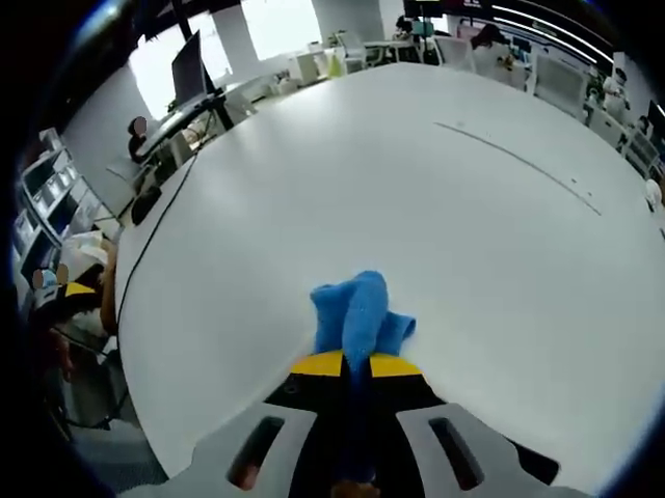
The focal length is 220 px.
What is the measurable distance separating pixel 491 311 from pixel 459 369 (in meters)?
0.047

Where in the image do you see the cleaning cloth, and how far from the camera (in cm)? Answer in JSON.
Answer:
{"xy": [356, 314], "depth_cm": 11.0}

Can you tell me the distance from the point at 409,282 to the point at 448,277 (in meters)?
0.030

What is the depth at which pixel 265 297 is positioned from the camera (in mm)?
166

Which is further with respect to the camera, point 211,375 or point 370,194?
point 370,194

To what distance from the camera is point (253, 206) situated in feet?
0.760

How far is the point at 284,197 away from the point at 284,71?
506.0 cm

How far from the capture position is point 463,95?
35.2cm

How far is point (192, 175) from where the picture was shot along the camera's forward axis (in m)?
0.343

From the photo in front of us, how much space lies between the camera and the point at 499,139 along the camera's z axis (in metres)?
0.237

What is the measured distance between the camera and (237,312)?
0.532 feet

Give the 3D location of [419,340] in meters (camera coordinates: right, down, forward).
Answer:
(0.047, 0.056, 0.128)

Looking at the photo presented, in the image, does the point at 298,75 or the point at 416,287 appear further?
the point at 298,75

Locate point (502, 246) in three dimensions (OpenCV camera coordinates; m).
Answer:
(0.132, -0.006, 0.151)

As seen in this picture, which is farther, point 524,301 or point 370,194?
point 370,194

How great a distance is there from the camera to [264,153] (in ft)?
1.002

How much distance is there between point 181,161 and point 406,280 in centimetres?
204.1

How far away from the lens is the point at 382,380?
2.93 inches
